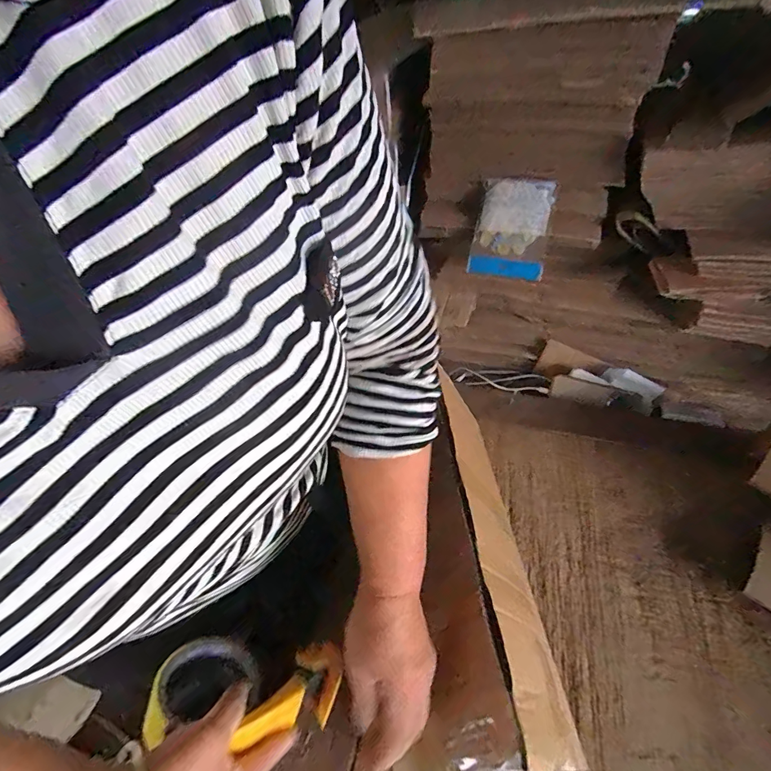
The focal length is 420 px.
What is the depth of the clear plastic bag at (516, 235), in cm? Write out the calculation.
Endpoints: (521, 178), (502, 277)
Physical span ≈ 19.6 cm
Apparent span = √((521 - 502)² + (277 - 178)²) = 101 px
Depth = focal length × physical span / apparent span = 420 × 19.6 / 101 = 81.5 cm
